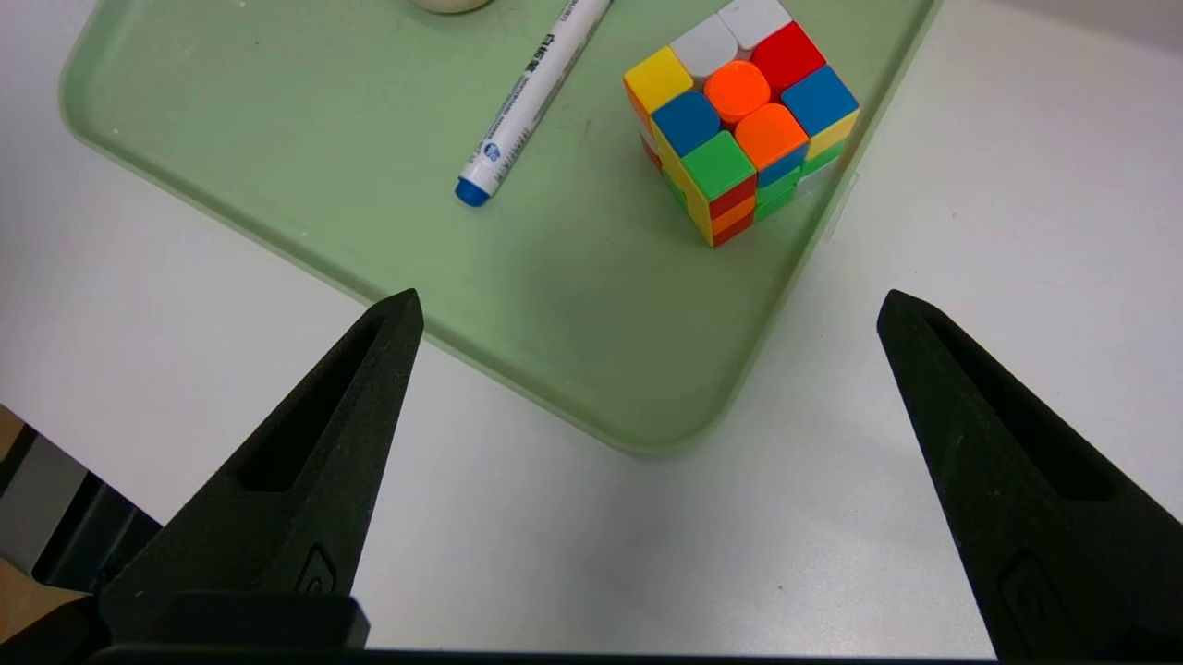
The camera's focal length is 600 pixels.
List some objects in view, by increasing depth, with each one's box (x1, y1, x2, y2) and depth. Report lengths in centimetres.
- rubik's cube: [624, 0, 859, 247], 19.1 cm
- white marker pen: [456, 0, 612, 207], 25.2 cm
- green tray: [60, 0, 938, 453], 28.6 cm

